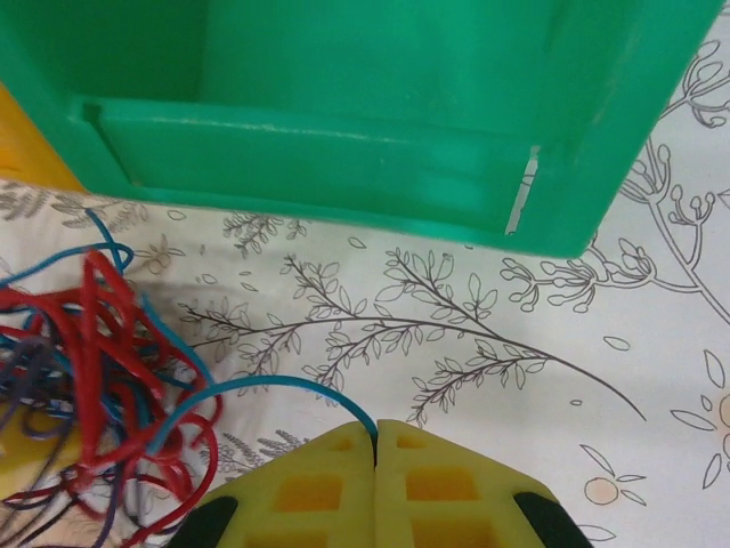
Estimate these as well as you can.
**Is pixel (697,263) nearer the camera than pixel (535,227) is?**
no

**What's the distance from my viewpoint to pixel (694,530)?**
The camera is separated from pixel (694,530) by 11.8 cm.

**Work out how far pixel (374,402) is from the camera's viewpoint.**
The camera is separated from pixel (374,402) by 13.5 cm.

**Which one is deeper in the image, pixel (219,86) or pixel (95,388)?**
Given pixel (95,388) and pixel (219,86), the farther one from the lens is pixel (219,86).

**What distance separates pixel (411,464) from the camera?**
The z-distance from the camera to pixel (411,464) is 7.2 cm.

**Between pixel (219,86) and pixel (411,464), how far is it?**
As the crow flies, pixel (411,464) to pixel (219,86) is 11.9 cm.

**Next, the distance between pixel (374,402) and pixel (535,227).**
The distance from pixel (374,402) to pixel (535,227) is 7.4 cm.

